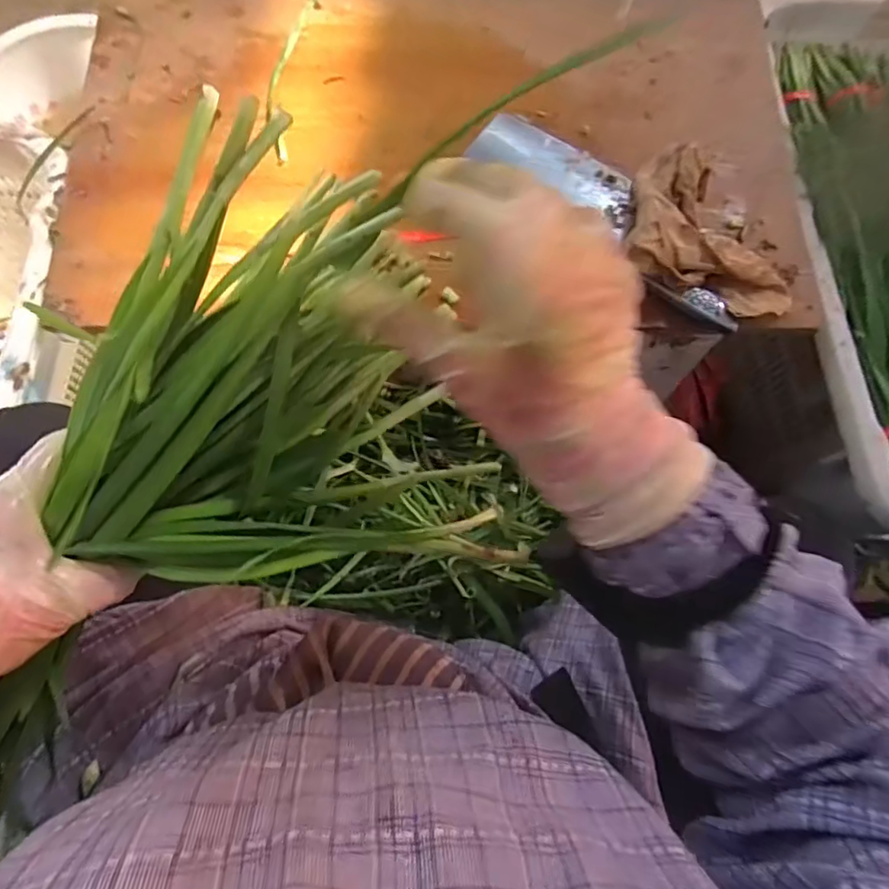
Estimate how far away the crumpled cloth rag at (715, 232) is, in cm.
53.7
